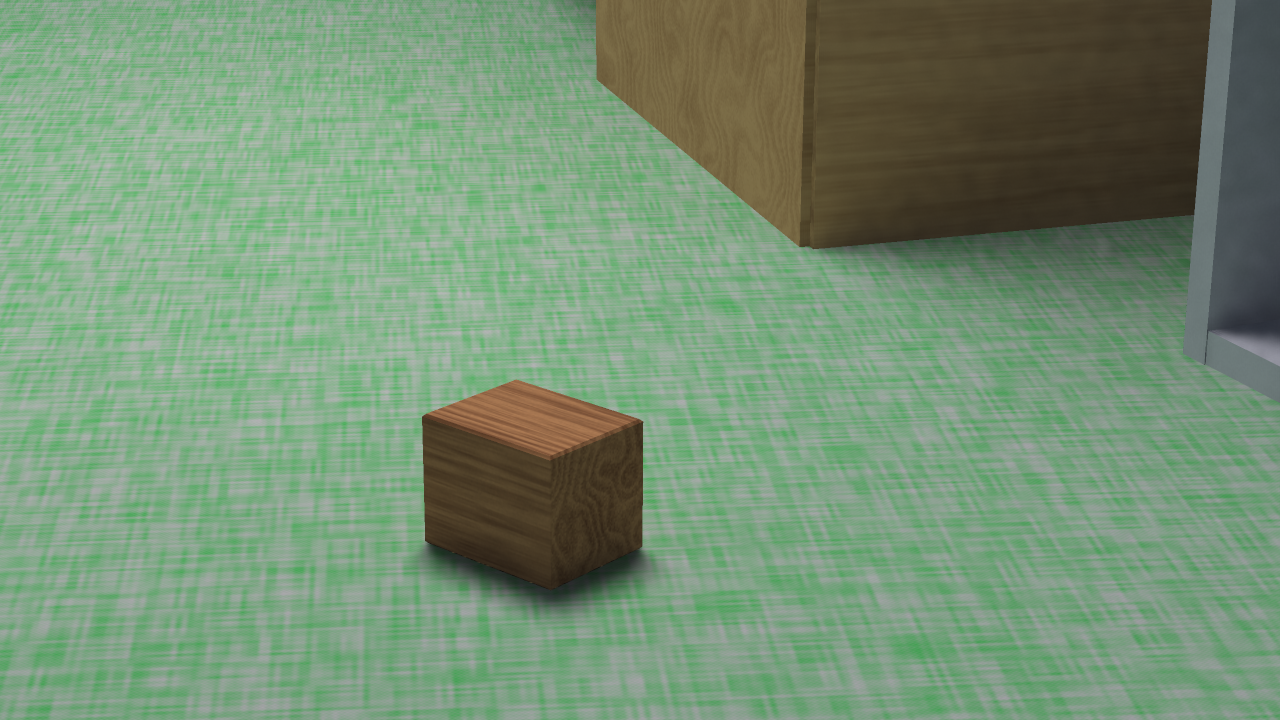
What depth would a depth sensor at the camera report for the spot at (1204, 30)? Tell me briefly.
Answer: 88.9 centimetres or so.
From the viewpoint of this shot, is the block located at (533, 482) under 50 centimetres away? (yes/no)
Answer: No
What's the depth to the spot at (55, 671)? Tell me briefly.
Answer: Close to 57.4 centimetres.
